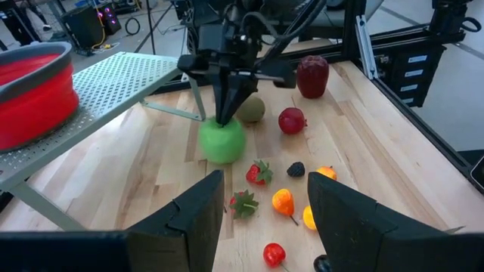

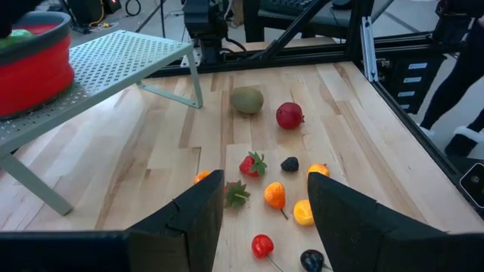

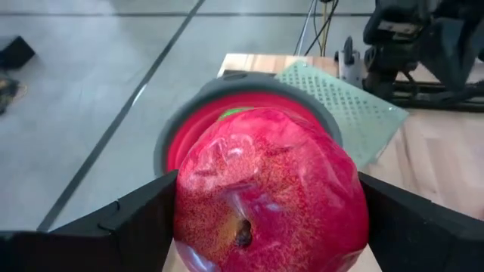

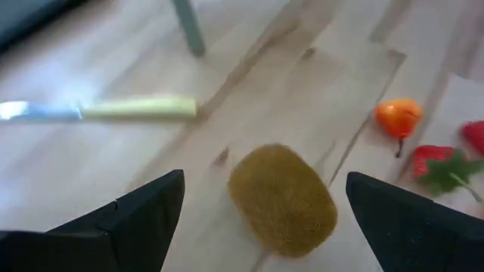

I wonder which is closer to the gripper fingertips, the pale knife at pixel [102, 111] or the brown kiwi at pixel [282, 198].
Closest is the brown kiwi.

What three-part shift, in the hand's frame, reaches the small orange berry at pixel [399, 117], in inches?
Looks like 4.4 inches to the right, 0.2 inches up and 3.4 inches forward.

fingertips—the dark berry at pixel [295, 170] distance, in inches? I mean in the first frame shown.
I estimate 10.4 inches.

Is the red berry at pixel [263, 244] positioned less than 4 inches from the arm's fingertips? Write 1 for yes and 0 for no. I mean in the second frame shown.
0

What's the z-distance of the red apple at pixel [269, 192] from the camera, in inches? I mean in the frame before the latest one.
Close to 3.0 inches.

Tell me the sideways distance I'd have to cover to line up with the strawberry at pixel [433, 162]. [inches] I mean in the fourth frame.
Looks like 4.8 inches to the right.

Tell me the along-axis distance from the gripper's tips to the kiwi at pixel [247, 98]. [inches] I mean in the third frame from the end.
Around 14.5 inches forward.

